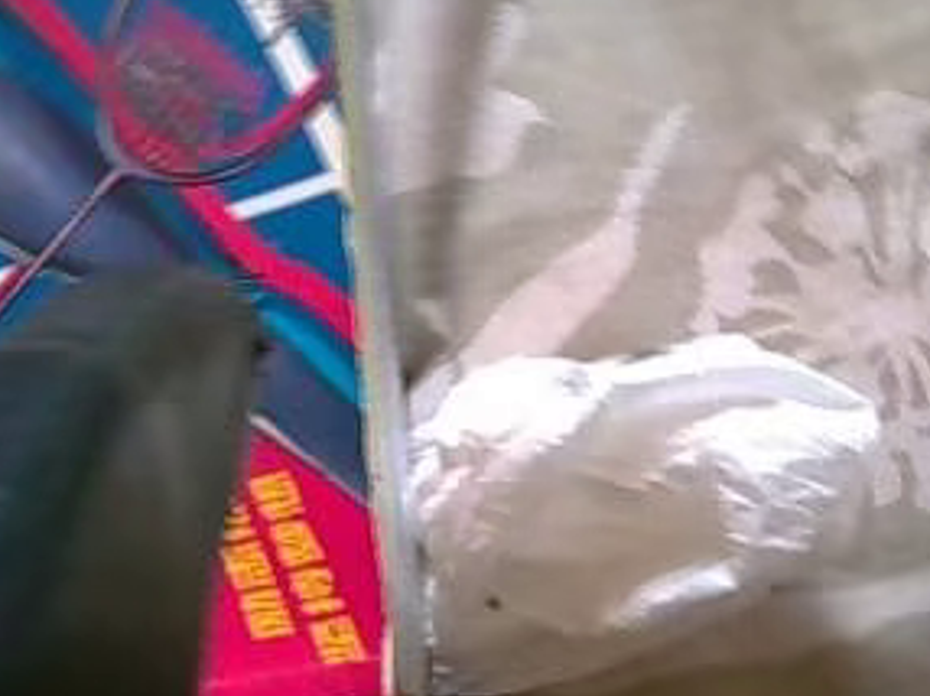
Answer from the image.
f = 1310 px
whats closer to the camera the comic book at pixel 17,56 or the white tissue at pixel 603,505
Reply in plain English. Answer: Between the comic book at pixel 17,56 and the white tissue at pixel 603,505, the one closer to the camera is the white tissue.
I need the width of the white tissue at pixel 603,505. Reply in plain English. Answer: Width-wise, the white tissue at pixel 603,505 comes in at 3.5 centimeters.
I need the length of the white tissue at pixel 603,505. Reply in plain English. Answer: Measured along its longest side, the white tissue at pixel 603,505 is about 5.6 centimeters.
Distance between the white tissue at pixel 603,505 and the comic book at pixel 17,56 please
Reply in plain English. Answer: The estimated distance from the comic book at pixel 17,56 to the white tissue at pixel 603,505 is 11.2 centimeters.
